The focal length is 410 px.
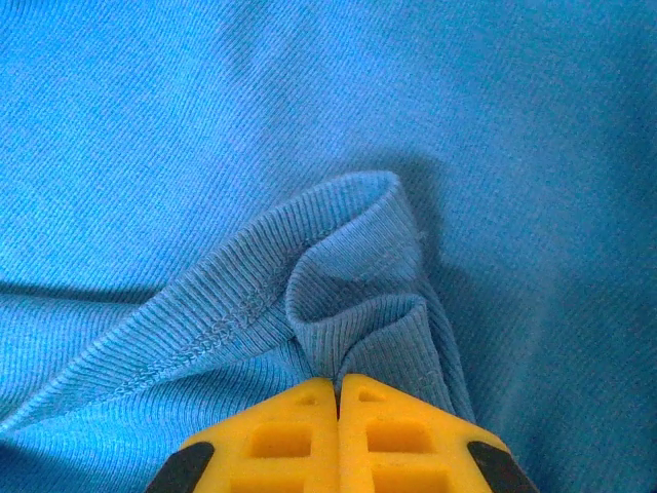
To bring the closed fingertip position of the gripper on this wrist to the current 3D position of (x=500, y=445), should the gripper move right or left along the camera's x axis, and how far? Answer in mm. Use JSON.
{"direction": "right", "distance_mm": 25}

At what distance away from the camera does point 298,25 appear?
0.131 m

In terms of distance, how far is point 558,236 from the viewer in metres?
0.120

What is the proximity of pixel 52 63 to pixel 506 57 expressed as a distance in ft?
0.485

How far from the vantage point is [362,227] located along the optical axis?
106mm

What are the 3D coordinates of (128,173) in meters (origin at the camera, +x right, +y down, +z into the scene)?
(-0.063, -0.025, 0.128)

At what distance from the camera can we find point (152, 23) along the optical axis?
0.438 feet

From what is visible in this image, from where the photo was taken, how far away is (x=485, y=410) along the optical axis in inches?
4.39

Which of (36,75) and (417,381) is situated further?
(36,75)

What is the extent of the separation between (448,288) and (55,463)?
4.91 inches

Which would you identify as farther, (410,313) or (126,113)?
(126,113)

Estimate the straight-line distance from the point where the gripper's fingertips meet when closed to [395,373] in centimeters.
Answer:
1.6

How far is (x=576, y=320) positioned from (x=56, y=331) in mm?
153

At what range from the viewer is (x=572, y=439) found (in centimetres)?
11.2

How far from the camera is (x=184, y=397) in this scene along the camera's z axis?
0.371 ft

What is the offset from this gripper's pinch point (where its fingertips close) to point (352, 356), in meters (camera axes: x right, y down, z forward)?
(0.004, -0.009, 0.004)

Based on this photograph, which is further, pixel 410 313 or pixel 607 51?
pixel 607 51

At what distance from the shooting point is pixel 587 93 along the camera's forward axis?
0.409 ft

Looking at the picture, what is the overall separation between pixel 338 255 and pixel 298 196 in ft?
0.064

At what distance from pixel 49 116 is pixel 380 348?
0.128 meters

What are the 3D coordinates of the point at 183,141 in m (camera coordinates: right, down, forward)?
(-0.046, -0.035, 0.128)

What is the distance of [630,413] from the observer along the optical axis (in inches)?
4.40

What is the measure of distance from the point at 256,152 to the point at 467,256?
0.071 metres

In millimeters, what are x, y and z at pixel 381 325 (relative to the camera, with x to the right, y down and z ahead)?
(14, 19, 104)

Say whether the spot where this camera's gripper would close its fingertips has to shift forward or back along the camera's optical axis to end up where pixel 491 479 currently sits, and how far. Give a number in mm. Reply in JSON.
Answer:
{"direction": "back", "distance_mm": 39}
